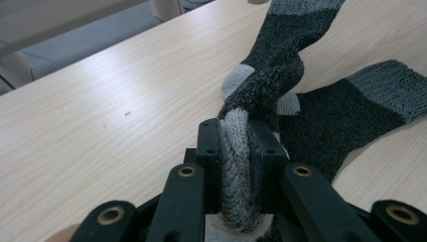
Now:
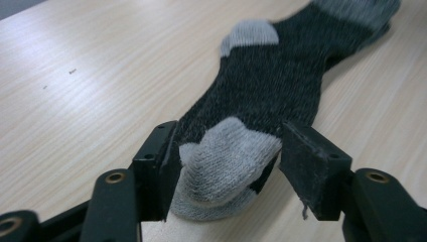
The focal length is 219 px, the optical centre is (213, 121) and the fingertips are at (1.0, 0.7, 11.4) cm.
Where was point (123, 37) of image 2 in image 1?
[173, 84]
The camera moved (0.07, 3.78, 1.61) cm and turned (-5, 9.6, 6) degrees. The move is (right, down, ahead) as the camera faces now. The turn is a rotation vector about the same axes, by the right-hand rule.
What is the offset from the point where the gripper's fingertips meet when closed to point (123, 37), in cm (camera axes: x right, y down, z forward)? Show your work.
Same point in image 1: (173, 84)
Lens distortion: small
Without the rotation = (173, 84) rotated by (5, -9.6, -6) degrees = (127, 68)
Disparity in y = 68 − 37 = 31 px
Pixels from centre = 68 − 121 = -53 px
Depth = (focal length × move down − pixels from centre × move ahead) / disparity = (219 × 3.78 − (-53) × 1.61) / 31 = (827.82 − (-85.33)) / 31 = 913.15 / 31 = 29.5 cm
Right of the camera = (x − centre x) × depth / focal length = (123 − 213) × 29.5 / 219 = -12.1 cm
Down from the camera = (y − centre y) × depth / focal length = (37 − 121) × 29.5 / 219 = -11.3 cm
Offset = (right, down, depth) − fingertips = (-12.1, -11.3, 29.5) − (1.0, 0.7, 11.4) = (-13.1, -12.0, 18.1) cm
If I closed now, would that point be between the fingertips? no
